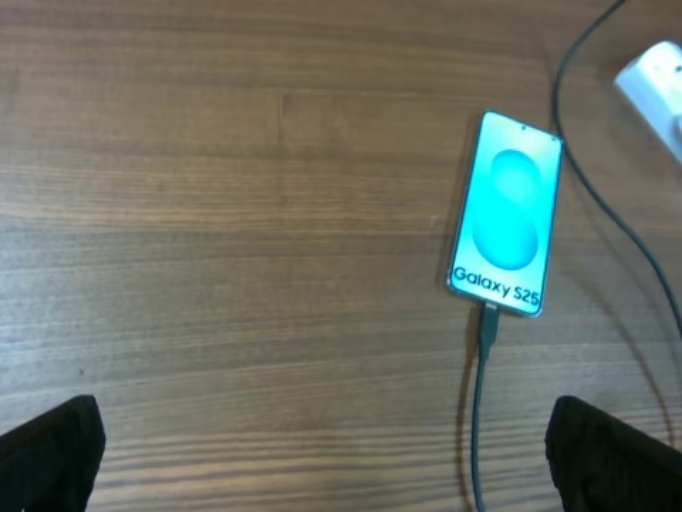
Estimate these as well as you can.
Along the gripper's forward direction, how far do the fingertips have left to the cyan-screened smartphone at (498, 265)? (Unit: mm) It's 212 millimetres.
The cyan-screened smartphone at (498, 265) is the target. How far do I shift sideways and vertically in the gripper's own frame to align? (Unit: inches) It's 4.5 inches to the right and 2.8 inches down in the gripper's frame.
